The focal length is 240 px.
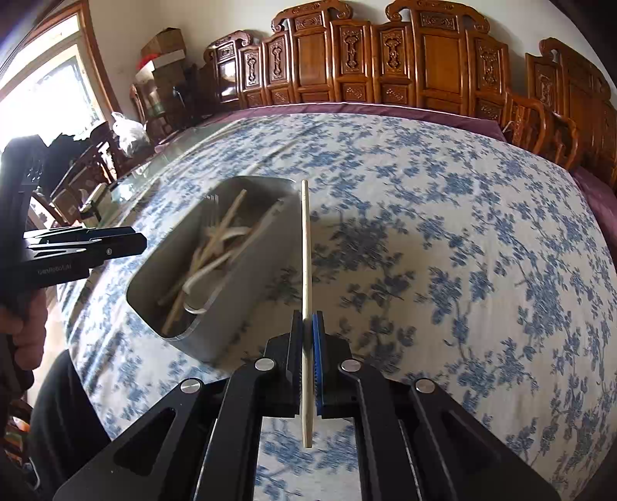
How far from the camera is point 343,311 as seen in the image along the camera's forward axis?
204mm

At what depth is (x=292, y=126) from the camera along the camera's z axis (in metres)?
0.55

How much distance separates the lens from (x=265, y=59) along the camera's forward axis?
1097mm

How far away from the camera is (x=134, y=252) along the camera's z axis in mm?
162

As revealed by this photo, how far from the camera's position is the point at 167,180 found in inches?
19.49

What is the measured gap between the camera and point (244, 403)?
60 millimetres

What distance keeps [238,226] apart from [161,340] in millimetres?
166

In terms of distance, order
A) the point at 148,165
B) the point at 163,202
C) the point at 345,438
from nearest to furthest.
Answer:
the point at 345,438 → the point at 163,202 → the point at 148,165

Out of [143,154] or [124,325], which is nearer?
[124,325]

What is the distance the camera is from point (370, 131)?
448 mm

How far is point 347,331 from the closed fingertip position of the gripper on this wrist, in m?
0.07

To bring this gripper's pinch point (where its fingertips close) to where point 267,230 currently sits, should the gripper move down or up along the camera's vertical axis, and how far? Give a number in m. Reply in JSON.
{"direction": "up", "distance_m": 0.063}

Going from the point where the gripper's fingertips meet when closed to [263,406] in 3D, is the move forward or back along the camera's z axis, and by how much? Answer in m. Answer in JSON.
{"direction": "back", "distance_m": 0.063}

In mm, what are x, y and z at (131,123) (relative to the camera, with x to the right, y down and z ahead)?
(-1429, -1108, 1292)

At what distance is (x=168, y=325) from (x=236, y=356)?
8.3cm

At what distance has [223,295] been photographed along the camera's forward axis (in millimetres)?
178

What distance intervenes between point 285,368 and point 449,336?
0.16 m

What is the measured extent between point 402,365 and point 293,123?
62.0cm

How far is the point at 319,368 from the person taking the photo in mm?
80

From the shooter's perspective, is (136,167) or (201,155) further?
(136,167)

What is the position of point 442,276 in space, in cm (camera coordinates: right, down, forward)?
(13.2, 1.6, 20.5)

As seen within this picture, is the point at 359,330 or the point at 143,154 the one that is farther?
the point at 143,154

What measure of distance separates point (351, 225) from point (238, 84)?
1.68m

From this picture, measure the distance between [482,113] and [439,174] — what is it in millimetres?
924

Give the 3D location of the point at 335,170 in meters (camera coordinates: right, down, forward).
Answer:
(0.045, -0.142, 0.358)

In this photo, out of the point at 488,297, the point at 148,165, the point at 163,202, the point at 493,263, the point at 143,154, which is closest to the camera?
the point at 488,297

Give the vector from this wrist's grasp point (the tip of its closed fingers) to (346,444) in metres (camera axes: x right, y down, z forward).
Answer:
(0.028, 0.096, 0.002)
